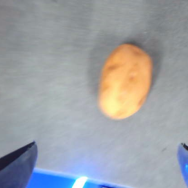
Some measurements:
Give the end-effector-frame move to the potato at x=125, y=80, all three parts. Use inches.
Right by 0.7in, up by 0.5in and forward by 5.2in.
